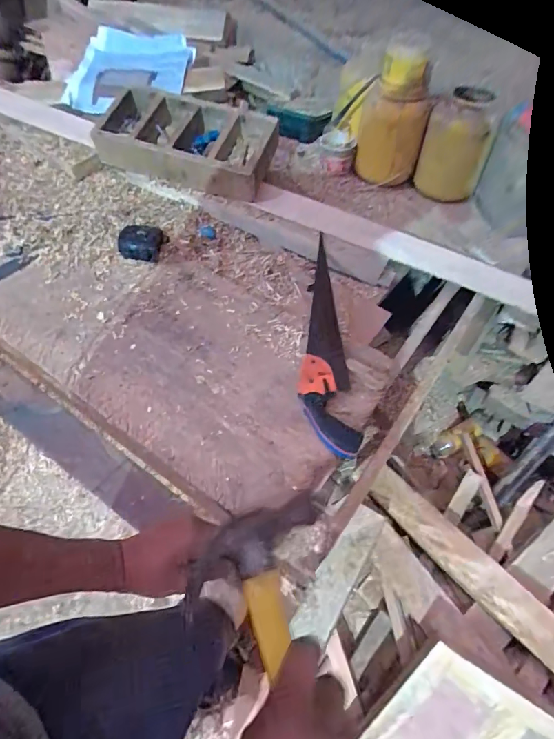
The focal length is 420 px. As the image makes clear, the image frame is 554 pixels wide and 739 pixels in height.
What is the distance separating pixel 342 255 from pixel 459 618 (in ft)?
2.535

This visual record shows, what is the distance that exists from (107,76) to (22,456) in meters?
1.118

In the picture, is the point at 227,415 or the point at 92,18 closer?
the point at 227,415

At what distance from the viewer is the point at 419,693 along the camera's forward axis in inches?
28.23

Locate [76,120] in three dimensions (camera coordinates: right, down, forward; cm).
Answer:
(-49.1, -60.7, 102.8)

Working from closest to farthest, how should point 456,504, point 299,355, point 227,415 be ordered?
point 227,415
point 299,355
point 456,504

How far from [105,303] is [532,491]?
3.196 ft

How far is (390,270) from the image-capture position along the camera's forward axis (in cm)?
86.5

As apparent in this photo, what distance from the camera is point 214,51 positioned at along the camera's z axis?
1187 millimetres

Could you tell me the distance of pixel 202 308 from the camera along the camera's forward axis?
0.763 m

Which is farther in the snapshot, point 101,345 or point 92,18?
point 92,18

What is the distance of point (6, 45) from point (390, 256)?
1.814 metres

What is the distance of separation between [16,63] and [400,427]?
2062 mm

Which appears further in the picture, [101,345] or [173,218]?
[173,218]

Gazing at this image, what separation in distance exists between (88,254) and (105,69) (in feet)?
2.043

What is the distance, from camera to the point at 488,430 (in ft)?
3.865

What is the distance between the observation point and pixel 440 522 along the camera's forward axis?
89.6cm

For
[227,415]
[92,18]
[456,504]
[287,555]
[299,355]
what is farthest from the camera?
[92,18]

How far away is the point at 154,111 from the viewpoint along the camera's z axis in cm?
92.1

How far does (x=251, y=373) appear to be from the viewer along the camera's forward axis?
2.233 ft

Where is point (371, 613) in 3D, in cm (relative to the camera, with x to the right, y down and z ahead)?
(20.7, 53.3, 91.8)

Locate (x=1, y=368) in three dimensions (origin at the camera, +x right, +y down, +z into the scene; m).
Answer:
(-0.717, -0.003, 1.096)

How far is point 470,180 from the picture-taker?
1014 millimetres
